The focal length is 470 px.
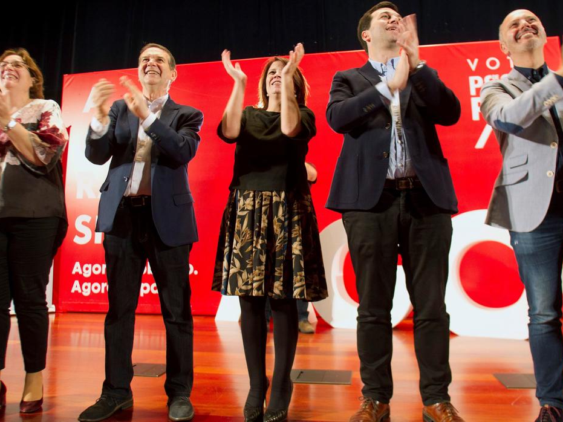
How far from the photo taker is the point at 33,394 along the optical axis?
6.69 ft

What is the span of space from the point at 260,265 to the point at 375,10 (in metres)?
1.16

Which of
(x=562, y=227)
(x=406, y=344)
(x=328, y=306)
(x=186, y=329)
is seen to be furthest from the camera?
(x=328, y=306)

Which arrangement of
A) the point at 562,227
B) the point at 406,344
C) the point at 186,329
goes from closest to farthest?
the point at 562,227
the point at 186,329
the point at 406,344

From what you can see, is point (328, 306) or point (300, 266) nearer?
point (300, 266)

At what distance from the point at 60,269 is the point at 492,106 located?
4576 mm

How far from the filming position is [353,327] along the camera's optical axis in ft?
13.2

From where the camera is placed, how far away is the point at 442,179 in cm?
180

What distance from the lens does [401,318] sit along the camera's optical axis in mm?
3872

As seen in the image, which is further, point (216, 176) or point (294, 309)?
point (216, 176)

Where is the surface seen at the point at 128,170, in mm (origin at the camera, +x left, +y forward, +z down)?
(647, 2011, -170)

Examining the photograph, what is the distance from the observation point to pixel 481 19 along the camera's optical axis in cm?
478

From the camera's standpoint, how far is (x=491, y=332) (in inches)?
145

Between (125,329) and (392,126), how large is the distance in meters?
1.39

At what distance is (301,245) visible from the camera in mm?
1870

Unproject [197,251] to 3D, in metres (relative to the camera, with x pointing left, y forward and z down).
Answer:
(0.82, 4.62, 0.39)

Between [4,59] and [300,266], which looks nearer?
[300,266]

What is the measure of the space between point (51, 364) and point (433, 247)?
7.70 feet

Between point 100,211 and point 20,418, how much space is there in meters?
0.90

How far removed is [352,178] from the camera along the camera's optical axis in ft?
6.02

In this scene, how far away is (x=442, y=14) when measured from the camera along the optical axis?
4.86 metres

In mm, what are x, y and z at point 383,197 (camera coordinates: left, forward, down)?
(-388, 1802, -52)

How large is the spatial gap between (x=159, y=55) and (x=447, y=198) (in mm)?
1381
